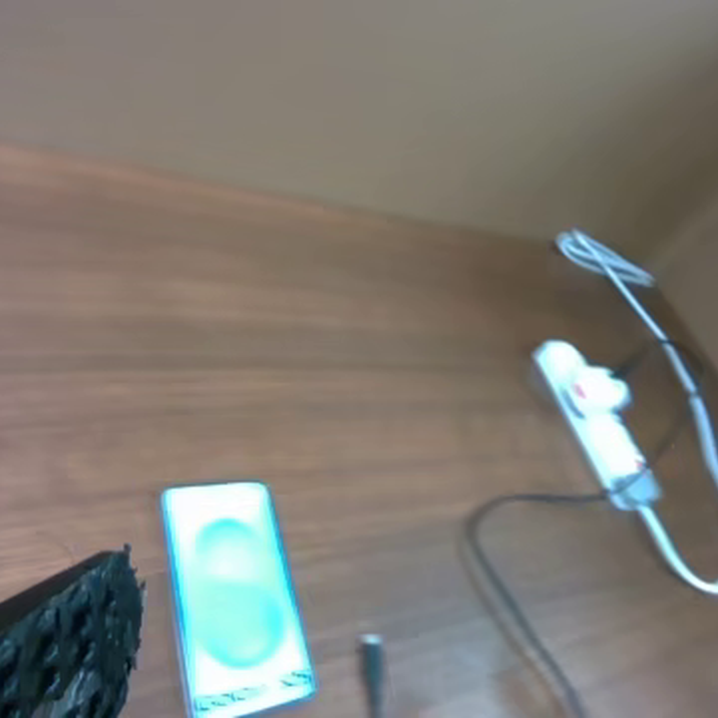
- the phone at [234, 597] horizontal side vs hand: Left
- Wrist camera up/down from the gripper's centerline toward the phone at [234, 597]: Down
